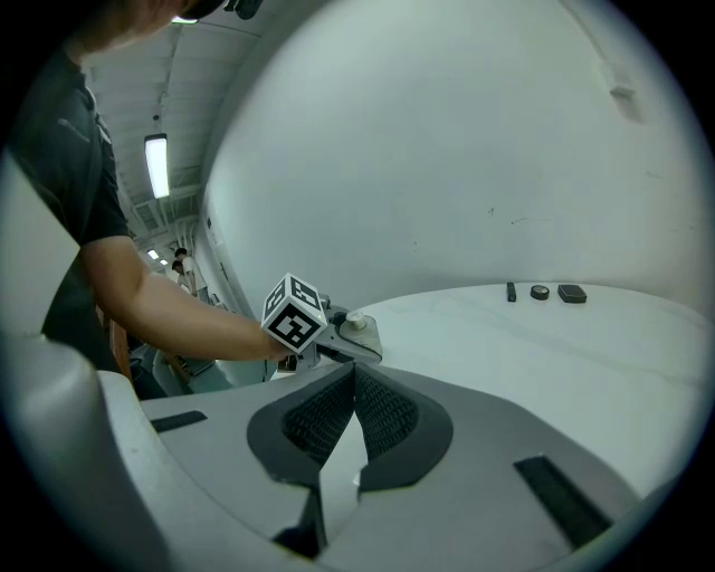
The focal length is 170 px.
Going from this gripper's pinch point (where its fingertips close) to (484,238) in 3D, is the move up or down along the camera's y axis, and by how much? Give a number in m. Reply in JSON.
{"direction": "up", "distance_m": 0.191}

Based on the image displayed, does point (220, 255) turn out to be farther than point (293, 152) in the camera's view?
Yes

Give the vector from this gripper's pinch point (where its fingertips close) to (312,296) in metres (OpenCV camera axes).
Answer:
(-0.060, -0.035, 0.134)

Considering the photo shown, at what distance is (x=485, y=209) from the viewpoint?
39.2 centimetres

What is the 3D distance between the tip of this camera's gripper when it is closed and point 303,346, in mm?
133

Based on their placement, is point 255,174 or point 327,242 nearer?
point 327,242

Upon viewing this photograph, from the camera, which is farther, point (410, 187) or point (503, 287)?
point (410, 187)

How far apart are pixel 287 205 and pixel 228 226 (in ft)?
3.999

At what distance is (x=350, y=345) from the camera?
25.2cm

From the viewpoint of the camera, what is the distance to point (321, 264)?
2.889 feet

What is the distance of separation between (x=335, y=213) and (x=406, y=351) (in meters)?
0.608

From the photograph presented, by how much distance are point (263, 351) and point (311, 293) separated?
131 millimetres

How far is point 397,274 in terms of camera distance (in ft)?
2.137

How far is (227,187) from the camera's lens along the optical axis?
3.969 ft

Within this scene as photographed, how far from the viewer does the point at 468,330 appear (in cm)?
32.0

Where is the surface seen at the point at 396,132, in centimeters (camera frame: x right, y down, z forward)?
(12.0, -48.7, 42.5)

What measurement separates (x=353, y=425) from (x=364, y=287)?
1.977 feet

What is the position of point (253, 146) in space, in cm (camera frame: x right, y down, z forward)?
(-68.1, -89.1, 80.4)

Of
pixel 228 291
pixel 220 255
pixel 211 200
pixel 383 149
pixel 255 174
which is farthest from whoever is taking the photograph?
pixel 228 291

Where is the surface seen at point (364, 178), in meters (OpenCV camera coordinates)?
(0.023, -0.388, 0.555)

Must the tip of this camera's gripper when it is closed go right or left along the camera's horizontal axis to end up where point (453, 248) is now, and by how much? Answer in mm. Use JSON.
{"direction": "right", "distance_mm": 310}

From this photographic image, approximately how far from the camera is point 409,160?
450 millimetres

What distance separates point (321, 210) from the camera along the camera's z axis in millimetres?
729

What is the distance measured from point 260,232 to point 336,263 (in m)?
0.752

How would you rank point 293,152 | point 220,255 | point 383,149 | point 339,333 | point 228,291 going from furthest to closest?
point 228,291, point 220,255, point 293,152, point 383,149, point 339,333

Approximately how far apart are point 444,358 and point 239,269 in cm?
218.3

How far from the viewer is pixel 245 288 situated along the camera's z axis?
1914 millimetres
